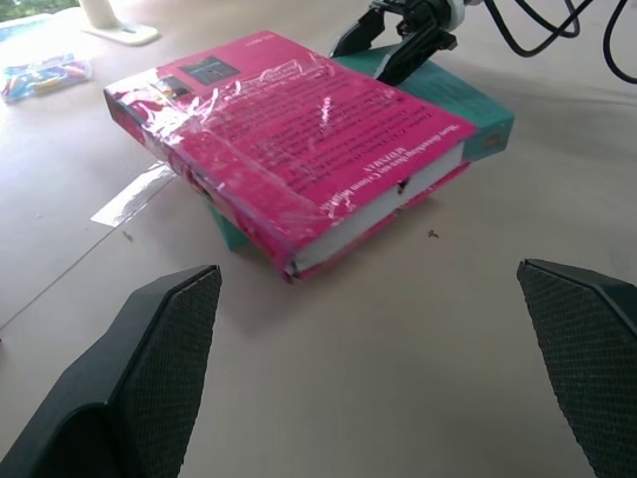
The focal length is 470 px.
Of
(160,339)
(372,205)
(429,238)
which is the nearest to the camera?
(160,339)

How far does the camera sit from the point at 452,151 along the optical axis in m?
0.266

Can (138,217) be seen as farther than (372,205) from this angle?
Yes

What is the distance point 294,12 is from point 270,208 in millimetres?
437

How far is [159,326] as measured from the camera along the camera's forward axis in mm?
72

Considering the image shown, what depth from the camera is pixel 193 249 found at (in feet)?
0.984

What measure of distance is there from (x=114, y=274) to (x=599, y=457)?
27.4cm

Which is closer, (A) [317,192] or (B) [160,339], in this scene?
(B) [160,339]

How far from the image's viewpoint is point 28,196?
34.4 cm

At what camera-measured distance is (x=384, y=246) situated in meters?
0.294

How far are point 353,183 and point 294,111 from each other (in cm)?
8.0

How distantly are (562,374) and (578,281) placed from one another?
18 mm

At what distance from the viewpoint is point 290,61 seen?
34.4cm

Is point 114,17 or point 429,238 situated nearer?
point 429,238

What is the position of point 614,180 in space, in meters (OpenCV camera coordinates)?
(0.215, -0.042, 0.330)

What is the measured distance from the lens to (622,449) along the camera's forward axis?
6.8cm

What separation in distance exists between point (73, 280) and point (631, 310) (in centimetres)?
29.2

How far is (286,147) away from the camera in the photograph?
268 mm

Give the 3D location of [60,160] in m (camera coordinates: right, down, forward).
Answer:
(-0.208, -0.063, 0.376)

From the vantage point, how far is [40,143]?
395 mm

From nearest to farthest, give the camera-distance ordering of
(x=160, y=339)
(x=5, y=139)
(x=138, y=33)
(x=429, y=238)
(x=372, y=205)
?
(x=160, y=339), (x=372, y=205), (x=429, y=238), (x=5, y=139), (x=138, y=33)

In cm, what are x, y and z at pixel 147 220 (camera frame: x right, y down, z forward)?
(-11.7, -1.3, 32.1)

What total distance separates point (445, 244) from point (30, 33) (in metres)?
0.555
